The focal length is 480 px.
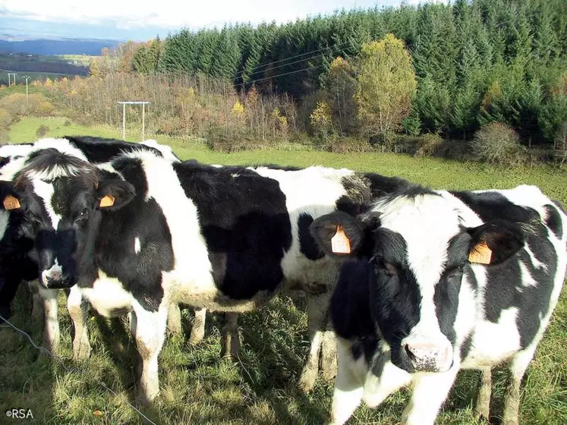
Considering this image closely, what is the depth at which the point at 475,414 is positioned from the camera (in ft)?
15.4

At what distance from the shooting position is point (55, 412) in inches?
172

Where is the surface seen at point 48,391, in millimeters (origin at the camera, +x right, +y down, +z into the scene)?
(-2309, 1761, 4699)

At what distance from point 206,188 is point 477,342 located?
10.3 feet

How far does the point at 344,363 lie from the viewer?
12.6 ft

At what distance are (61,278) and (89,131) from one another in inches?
2644

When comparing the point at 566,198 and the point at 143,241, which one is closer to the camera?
the point at 143,241

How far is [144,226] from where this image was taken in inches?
194

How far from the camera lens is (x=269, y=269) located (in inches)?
206

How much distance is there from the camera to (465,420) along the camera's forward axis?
446 centimetres

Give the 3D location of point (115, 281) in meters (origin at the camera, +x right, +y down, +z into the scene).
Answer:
(-1.70, 0.70, 4.87)

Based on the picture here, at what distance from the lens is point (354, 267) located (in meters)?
3.90

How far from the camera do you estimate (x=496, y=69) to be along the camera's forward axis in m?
54.8

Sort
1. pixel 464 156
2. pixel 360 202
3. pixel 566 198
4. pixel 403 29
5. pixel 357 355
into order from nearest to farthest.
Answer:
pixel 357 355
pixel 360 202
pixel 566 198
pixel 464 156
pixel 403 29

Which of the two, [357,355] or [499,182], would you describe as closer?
[357,355]

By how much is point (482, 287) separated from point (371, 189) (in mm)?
1990

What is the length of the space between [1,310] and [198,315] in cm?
239

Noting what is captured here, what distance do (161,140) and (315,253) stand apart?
6370 cm

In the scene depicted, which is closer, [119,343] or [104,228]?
[104,228]

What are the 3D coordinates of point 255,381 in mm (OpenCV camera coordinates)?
(-315, 1893, 5367)

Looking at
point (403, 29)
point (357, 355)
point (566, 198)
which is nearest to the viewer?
point (357, 355)

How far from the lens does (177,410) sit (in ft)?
15.1

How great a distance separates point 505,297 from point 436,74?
6376 cm
